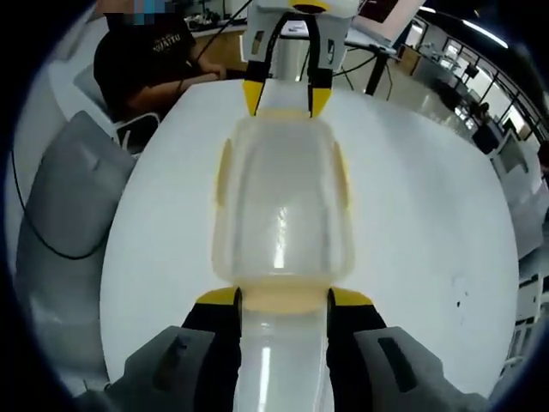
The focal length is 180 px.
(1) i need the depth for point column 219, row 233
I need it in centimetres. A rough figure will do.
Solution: 21 centimetres
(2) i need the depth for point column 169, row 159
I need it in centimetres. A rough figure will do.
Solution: 25 centimetres
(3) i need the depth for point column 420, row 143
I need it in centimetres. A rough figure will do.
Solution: 31 centimetres
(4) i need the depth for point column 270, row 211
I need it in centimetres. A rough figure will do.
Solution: 21 centimetres
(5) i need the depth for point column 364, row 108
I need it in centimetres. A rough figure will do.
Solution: 34 centimetres
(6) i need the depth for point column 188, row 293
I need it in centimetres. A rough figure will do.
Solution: 17 centimetres
